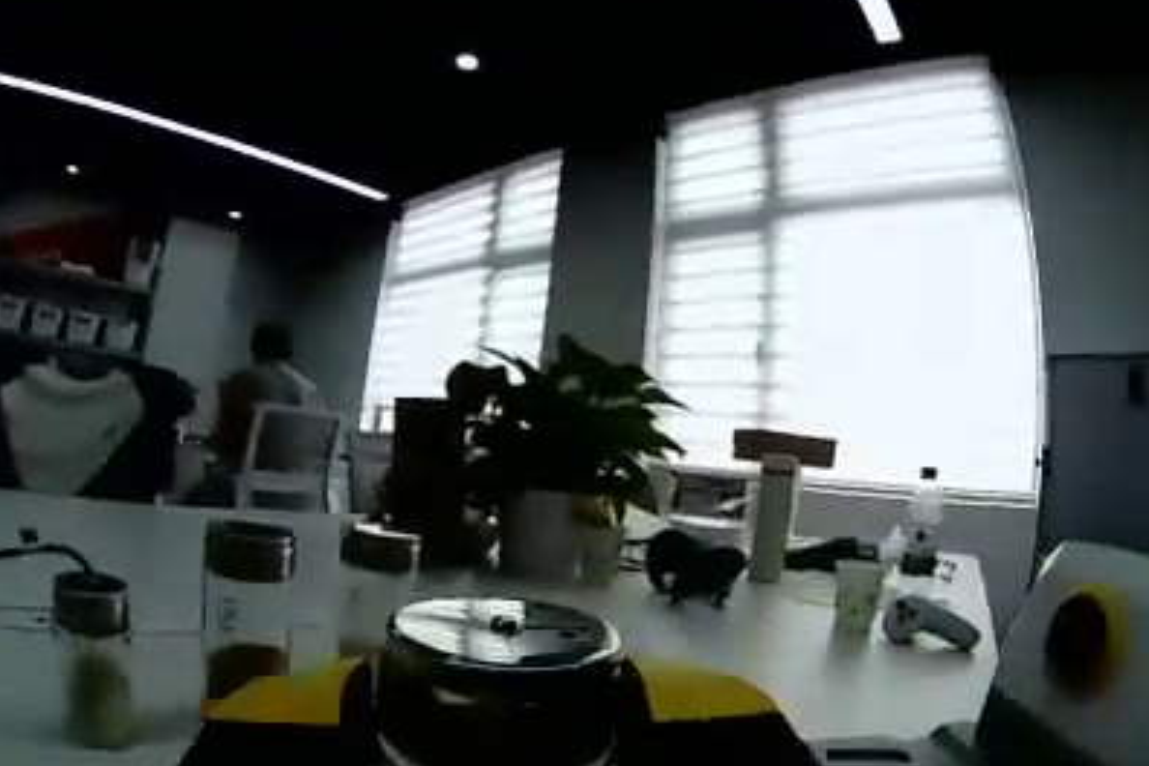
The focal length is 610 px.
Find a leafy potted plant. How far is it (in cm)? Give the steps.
Position in the image: (567, 427)
Edge pixels: (563, 337), (581, 548)
Apparent size = sqrt((581 - 563)**2 + (548 - 337)**2) = 212 px
Physical size ~ 33.0 cm
Distance from the camera = focal length * physical size / apparent size = 610 * 33.0 / 212 = 95.0 cm
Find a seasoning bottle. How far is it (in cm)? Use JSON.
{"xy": [88, 599], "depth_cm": 23.5}
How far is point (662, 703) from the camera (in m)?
0.088
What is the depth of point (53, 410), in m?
0.922
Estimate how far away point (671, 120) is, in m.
2.774
